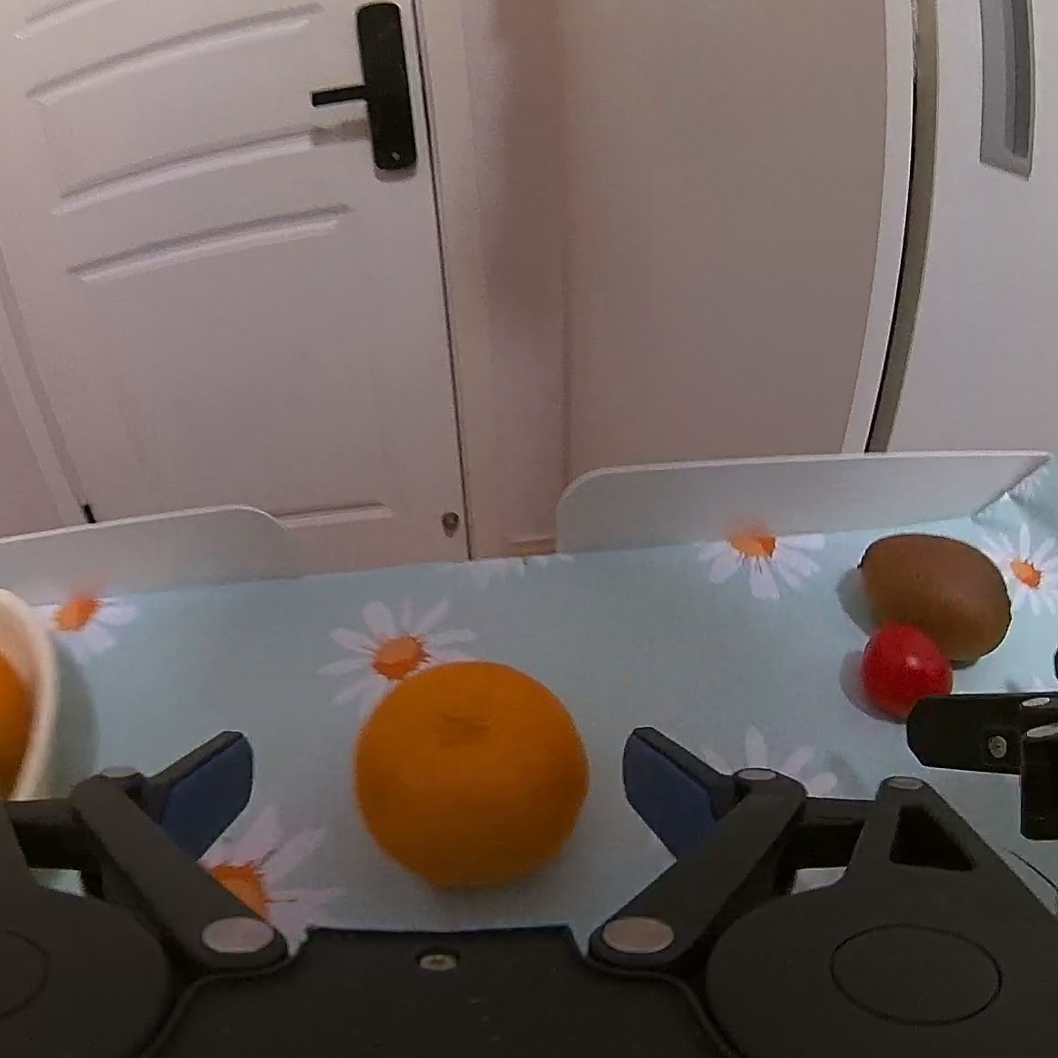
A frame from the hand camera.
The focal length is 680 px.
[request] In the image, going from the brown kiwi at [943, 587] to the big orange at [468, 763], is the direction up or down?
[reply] down
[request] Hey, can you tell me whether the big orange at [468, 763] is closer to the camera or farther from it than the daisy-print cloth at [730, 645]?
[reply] closer
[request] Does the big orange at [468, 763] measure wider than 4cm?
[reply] Yes.
